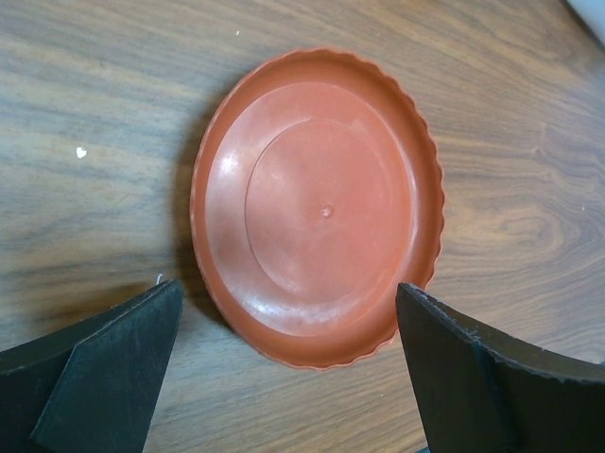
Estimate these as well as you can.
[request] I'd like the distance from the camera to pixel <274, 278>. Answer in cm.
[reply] 20
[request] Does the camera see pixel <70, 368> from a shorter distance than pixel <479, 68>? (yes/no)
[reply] Yes.
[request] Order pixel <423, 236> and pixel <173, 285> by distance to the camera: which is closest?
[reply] pixel <173, 285>
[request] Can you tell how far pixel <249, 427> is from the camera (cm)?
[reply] 20
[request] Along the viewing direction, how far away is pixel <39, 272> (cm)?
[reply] 14
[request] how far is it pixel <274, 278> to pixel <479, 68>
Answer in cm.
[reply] 25
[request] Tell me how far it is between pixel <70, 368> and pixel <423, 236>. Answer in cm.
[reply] 22
